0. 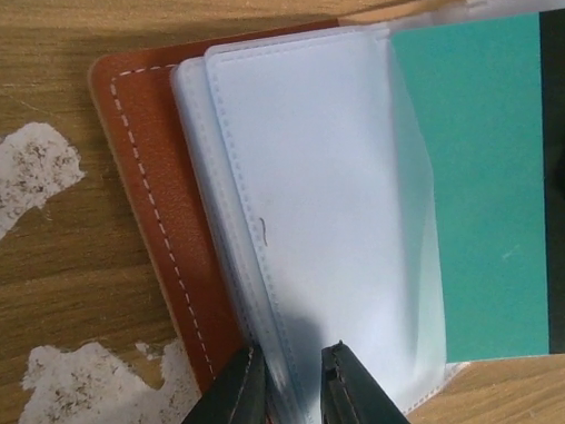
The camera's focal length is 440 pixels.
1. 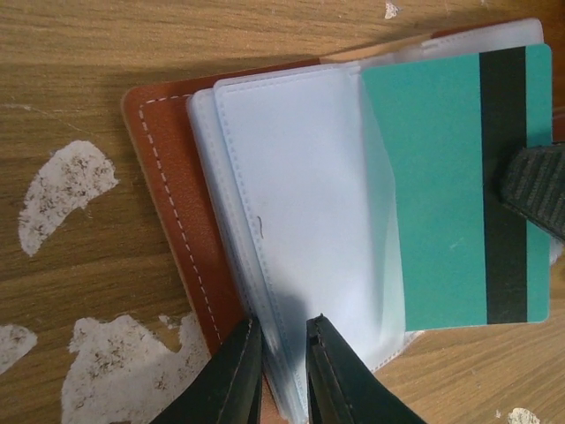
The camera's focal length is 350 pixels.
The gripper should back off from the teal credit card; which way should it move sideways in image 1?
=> left
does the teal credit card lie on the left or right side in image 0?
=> right
